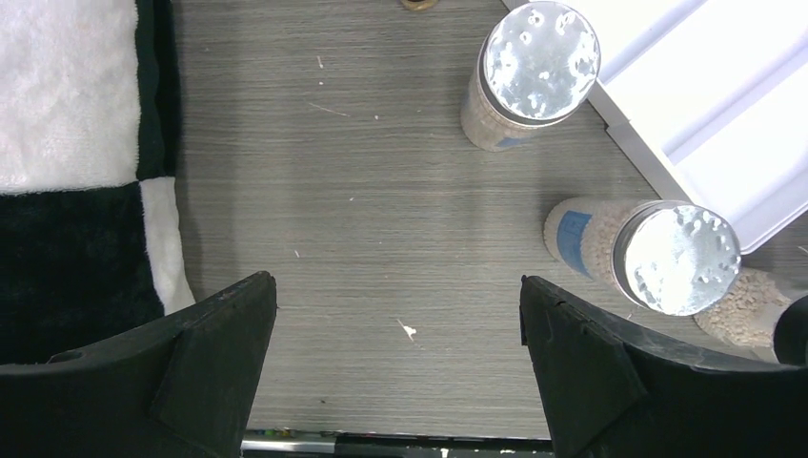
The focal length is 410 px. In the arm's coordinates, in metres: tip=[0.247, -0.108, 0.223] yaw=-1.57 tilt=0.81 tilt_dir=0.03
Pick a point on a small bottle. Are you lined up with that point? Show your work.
Small bottle: pixel (747, 319)
Spot straight below the gripper: (410, 236)
Error right in the picture ≈ 0.267 m
Error up in the picture ≈ -0.063 m
Picture right, in the arm's axes = (cos(yaw), sin(yaw)) = (cos(-1.57), sin(-1.57)) = (0.001, -1.000)
Picture up, in the arm's axes = (-sin(yaw), cos(yaw)) = (1.000, 0.001)
Move = error right * picture right + error up * picture up = 0.267 * (0.001, -1.000) + (-0.063) * (1.000, 0.001) = (-0.063, -0.267) m
Target = tip + move = (0.247, -0.108) + (-0.063, -0.267) = (0.184, -0.375) m
Length of the move = sqrt((-0.063)^2 + (-0.267)^2) = 0.274 m
Lined up (within 0.02 m)? 0.274 >= 0.02, so no
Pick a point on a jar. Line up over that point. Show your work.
Jar: pixel (655, 247)
Spot straight below the gripper: (410, 236)
Error right in the picture ≈ 0.125 m
Error up in the picture ≈ 0.006 m, after correcting for the viewing angle (in raw pixels, the point is below the landing spot)
Picture right, in the arm's axes = (cos(yaw), sin(yaw)) = (cos(-1.57), sin(-1.57)) = (0.001, -1.000)
Picture up, in the arm's axes = (-sin(yaw), cos(yaw)) = (1.000, 0.001)
Move = error right * picture right + error up * picture up = 0.125 * (0.001, -1.000) + 0.006 * (1.000, 0.001) = (0.006, -0.125) m
Target = tip + move = (0.247, -0.108) + (0.006, -0.125) = (0.253, -0.233) m
Length of the move = sqrt(0.006^2 + (-0.125)^2) = 0.125 m
Lined up already (within 0.02 m)? 0.125 >= 0.02, so no
